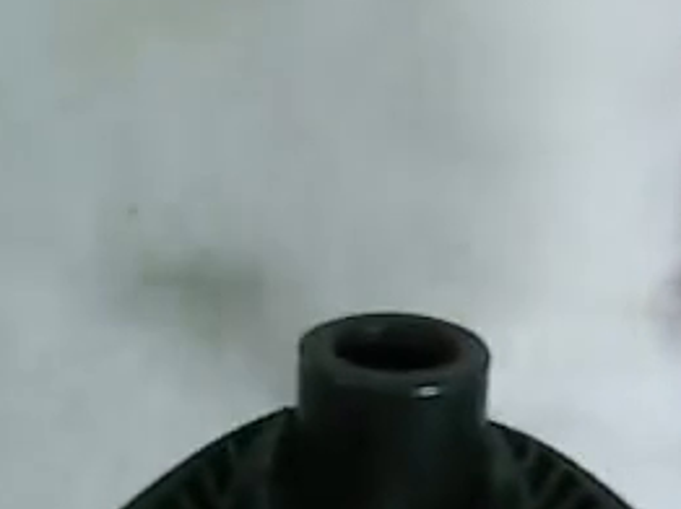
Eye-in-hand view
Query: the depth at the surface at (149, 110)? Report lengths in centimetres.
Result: I'd estimate 13.8 cm.
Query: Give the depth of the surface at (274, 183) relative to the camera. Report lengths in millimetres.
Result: Depth: 140 mm.
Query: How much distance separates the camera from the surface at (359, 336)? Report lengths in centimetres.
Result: It's 12.3 cm away.
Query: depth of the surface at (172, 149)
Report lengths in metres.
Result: Approximately 0.140 m.
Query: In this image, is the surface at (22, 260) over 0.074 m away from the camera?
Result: yes
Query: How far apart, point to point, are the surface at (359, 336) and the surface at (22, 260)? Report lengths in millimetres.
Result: Straight line: 45 mm.
